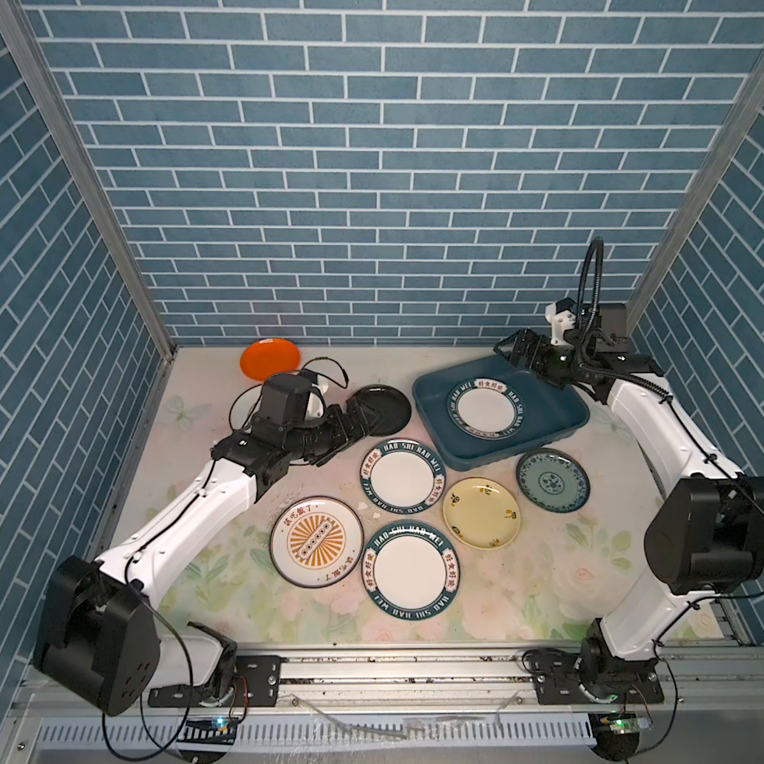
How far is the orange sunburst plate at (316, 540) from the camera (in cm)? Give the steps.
Edge pixels: (282, 574), (349, 507)
Real span ≈ 17.4 cm
Span in pixels = √((349 - 282)² + (574 - 507)²) = 95 px
Focal length ≈ 470 px
Depth = focal length × real span / span in pixels = 470 × 17.4 / 95 = 86.1 cm
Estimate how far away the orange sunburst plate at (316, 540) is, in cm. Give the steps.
Edge pixels: (282, 507), (349, 574)
Real span ≈ 18.4 cm
Span in pixels = √((349 - 282)² + (574 - 507)²) = 95 px
Depth = focal length × real span / span in pixels = 470 × 18.4 / 95 = 91.0 cm
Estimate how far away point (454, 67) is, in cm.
78.7
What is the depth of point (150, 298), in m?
1.153
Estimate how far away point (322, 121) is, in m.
0.852
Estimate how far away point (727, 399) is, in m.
0.879
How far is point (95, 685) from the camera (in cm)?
41.2
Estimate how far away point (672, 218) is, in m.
1.001
